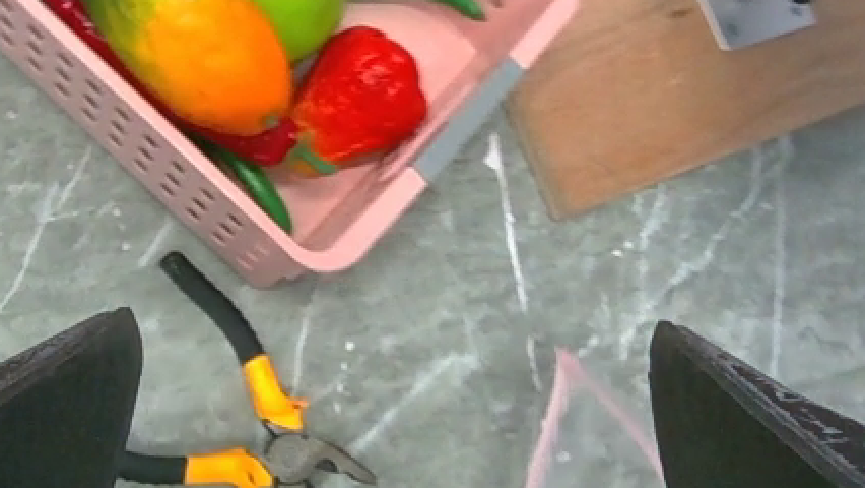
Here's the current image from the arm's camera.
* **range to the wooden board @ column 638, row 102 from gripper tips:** 0.408 m.
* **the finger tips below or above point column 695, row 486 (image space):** Above.
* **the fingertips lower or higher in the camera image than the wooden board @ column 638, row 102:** Lower.
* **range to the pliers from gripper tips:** 0.250 m.
